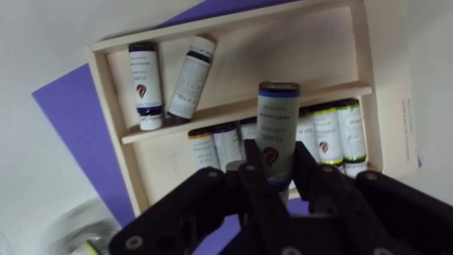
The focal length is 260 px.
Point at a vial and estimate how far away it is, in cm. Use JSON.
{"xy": [277, 120], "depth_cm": 14.8}
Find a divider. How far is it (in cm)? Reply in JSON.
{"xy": [219, 116], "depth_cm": 24.7}
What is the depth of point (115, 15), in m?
0.247
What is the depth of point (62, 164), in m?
0.270
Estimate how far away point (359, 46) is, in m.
0.254
